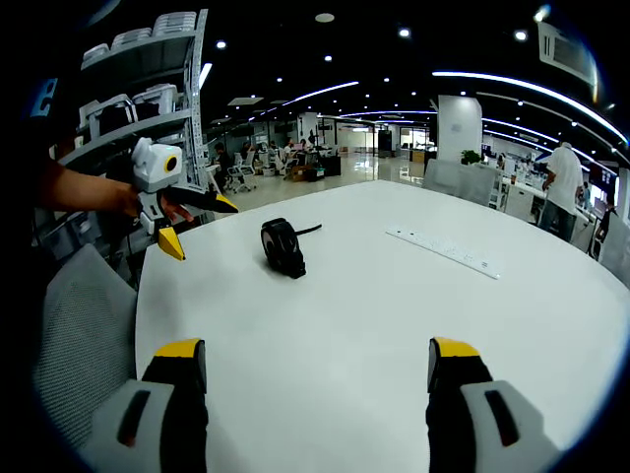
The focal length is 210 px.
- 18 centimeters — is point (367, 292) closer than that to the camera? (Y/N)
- N.
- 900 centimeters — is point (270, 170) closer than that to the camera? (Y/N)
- Y.
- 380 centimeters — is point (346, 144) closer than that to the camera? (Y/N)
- N.
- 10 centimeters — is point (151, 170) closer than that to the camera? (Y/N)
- N.
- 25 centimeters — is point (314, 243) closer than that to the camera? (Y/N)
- N.
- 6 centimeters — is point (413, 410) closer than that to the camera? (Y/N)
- N.
